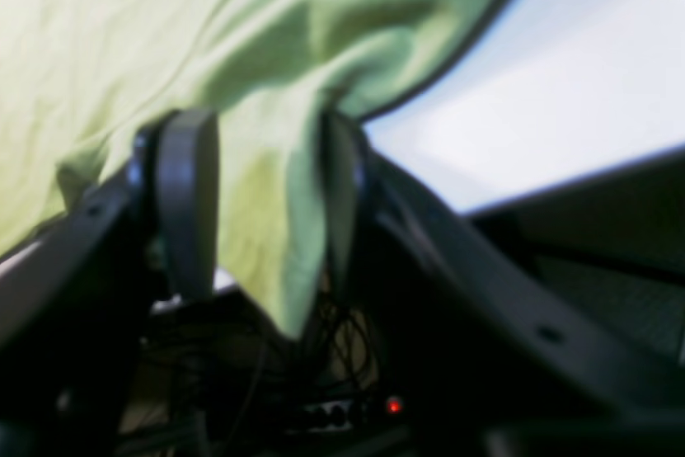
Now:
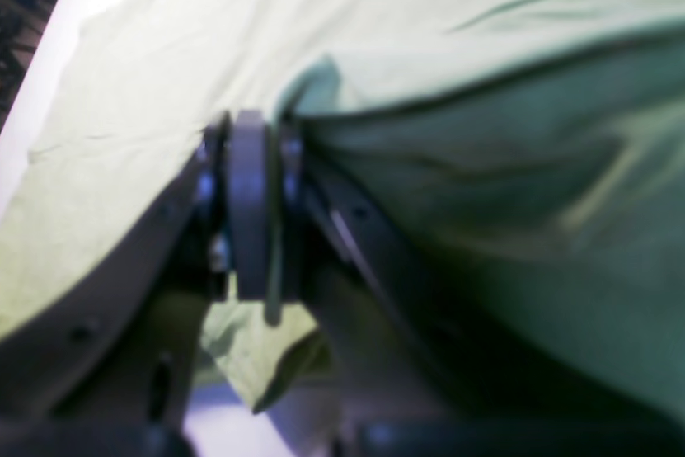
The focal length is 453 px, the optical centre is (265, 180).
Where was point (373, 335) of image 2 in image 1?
on the gripper
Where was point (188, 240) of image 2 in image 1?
on the gripper
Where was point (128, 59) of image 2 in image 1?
out of view
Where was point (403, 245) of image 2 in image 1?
on the gripper
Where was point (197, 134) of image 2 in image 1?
out of view
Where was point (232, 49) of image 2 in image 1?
out of view
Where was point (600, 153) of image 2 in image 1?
out of view
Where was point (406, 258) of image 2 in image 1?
on the gripper
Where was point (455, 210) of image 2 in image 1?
out of view
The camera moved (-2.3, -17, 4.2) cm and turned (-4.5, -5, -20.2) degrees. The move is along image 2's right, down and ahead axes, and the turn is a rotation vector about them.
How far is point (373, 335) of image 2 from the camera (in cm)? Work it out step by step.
Match in image 1: it moves with the camera, so can't triangulate
Estimated depth ≈ 6.6 cm
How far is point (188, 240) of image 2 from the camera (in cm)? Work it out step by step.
Match in image 1: it moves with the camera, so can't triangulate
Estimated depth ≈ 8.3 cm
